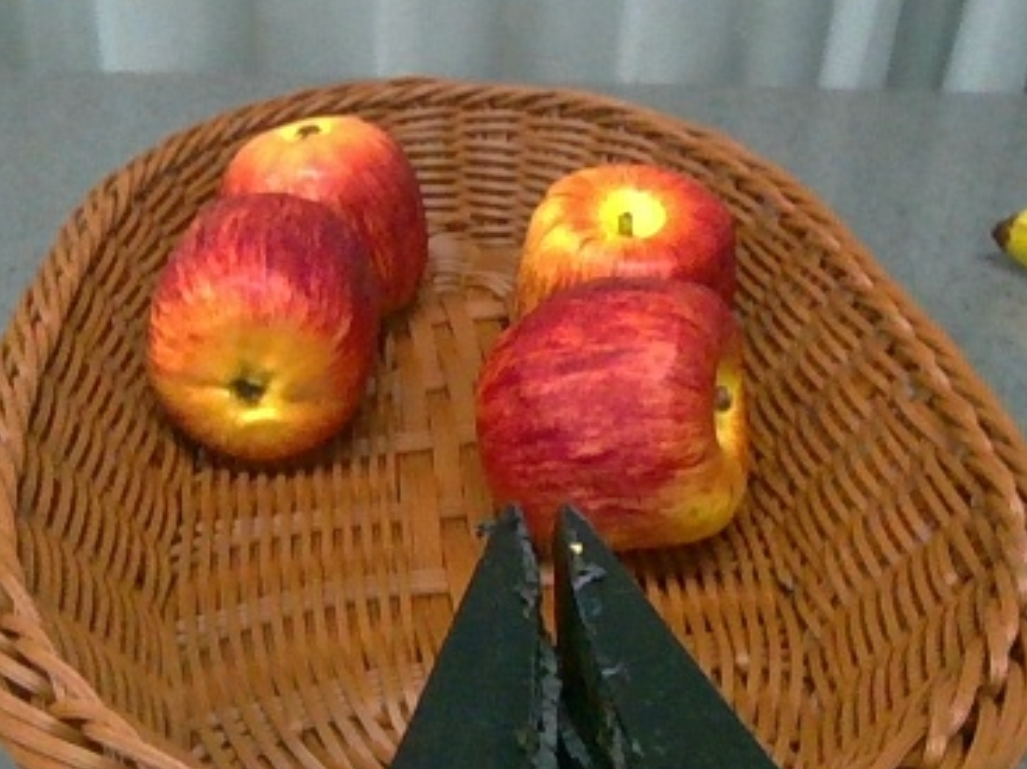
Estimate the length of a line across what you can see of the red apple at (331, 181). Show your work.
True size ≈ 6.7 cm
Endpoints: (262, 132), (427, 251)
Apparent size = √((427 − 262)² + (251 − 132)²) = 203 px
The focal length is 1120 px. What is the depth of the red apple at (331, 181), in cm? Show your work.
Distance = focal length × true size / apparent size = 1120 × 6.7 / 203 = 37.0 cm
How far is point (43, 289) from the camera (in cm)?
30.7
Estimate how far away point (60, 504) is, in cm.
25.5
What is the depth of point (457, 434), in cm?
34.0
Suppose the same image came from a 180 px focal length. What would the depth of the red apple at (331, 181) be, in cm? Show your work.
Distance = focal length × true size / apparent size = 180 × 6.7 / 203 = 5.9 cm
